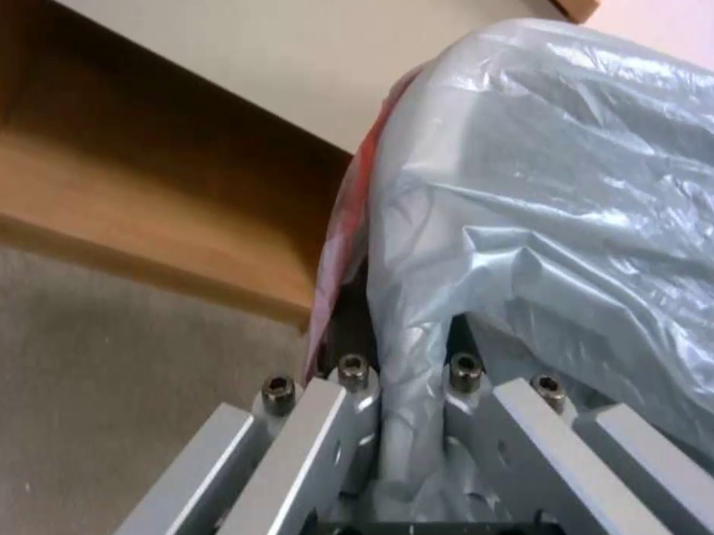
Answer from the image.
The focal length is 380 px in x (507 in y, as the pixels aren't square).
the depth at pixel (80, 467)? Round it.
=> 37 centimeters.
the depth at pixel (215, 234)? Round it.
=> 46 centimeters.
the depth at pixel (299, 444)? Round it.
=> 7 centimeters.
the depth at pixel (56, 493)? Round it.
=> 35 centimeters.
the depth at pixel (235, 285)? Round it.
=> 46 centimeters.
